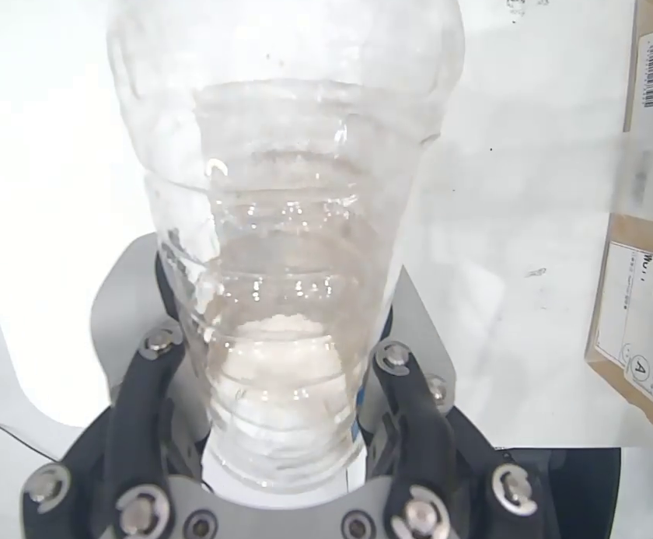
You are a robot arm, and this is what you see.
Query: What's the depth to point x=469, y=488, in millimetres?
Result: 75
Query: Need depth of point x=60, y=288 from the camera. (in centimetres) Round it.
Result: 28
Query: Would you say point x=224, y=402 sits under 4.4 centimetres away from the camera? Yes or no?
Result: no
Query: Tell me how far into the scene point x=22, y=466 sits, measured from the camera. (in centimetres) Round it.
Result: 113
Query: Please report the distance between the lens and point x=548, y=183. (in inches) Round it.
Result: 10
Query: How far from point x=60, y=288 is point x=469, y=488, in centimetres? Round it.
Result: 32
